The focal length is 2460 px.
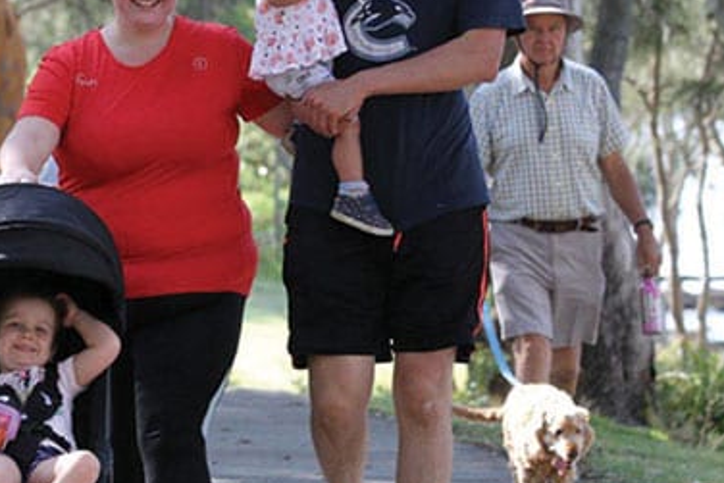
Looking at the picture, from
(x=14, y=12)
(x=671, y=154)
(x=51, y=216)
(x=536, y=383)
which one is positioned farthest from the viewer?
(x=671, y=154)

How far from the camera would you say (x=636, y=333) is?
59.4 ft

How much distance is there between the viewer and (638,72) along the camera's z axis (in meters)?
47.1

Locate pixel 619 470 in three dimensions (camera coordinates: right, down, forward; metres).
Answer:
(1.30, 1.16, 12.52)

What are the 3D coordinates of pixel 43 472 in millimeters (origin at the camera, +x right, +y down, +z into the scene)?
(-823, 598, 6323)

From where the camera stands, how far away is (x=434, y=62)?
6.60 meters

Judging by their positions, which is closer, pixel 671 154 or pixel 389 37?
pixel 389 37

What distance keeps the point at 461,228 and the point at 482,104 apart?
3.75 metres

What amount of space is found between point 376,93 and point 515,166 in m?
3.77

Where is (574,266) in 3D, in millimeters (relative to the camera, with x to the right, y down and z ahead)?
(889, 105, 10341)

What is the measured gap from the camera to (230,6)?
48.6 m

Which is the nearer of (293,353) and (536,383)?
(293,353)

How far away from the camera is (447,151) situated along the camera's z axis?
675 centimetres

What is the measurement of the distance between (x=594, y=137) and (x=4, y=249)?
4496mm

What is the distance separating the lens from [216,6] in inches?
1907

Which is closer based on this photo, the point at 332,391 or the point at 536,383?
the point at 332,391

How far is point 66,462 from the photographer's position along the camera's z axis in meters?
6.28

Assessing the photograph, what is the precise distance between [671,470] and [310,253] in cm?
659

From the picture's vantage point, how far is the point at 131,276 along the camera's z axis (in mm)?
6584

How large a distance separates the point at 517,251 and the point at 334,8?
3.82m

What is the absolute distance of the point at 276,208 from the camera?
4822 cm

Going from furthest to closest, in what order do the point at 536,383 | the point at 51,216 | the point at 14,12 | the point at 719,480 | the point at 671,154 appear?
the point at 671,154 > the point at 14,12 > the point at 719,480 > the point at 536,383 > the point at 51,216

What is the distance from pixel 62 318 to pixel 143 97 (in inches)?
24.8
